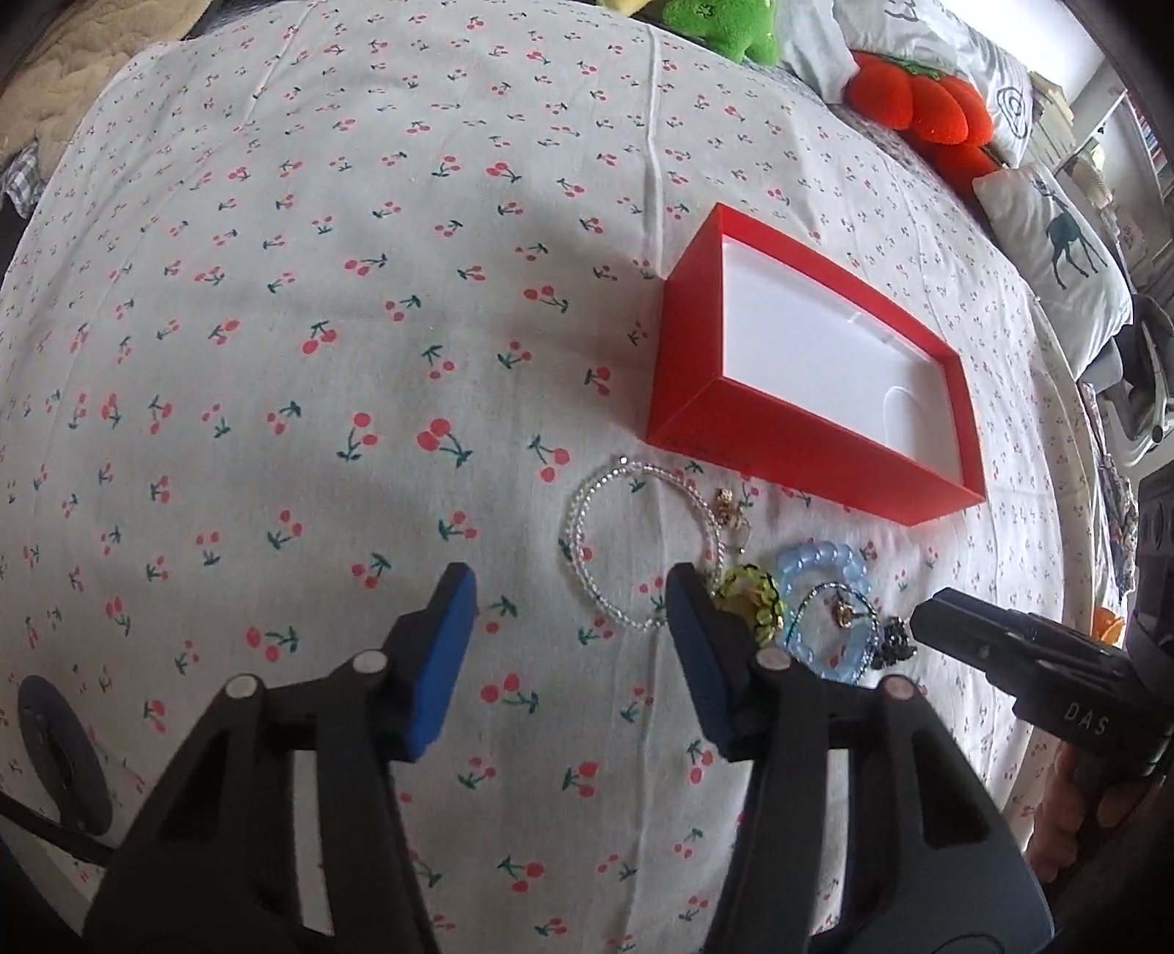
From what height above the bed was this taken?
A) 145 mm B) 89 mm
A)
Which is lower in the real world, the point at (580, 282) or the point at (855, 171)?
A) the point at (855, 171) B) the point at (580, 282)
B)
